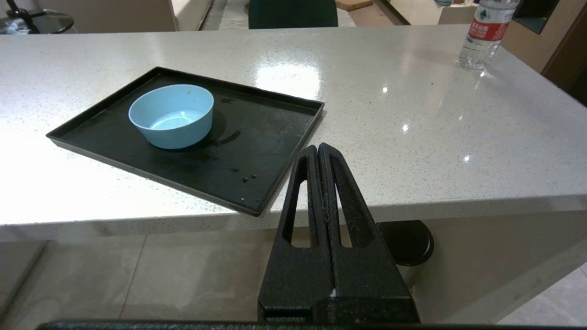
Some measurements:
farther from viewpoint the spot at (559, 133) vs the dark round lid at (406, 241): The dark round lid at (406, 241)
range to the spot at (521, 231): 61.9 centimeters
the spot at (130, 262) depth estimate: 122.5 centimeters
